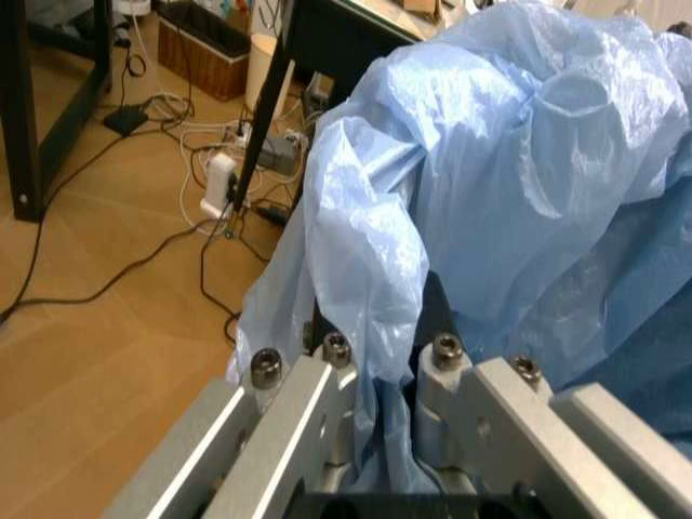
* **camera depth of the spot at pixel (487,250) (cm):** 13.2
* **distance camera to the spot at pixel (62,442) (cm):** 69.8
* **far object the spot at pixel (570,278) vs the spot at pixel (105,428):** spot at pixel (105,428)
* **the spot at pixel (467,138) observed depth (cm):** 11.5
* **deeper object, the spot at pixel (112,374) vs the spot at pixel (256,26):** spot at pixel (256,26)
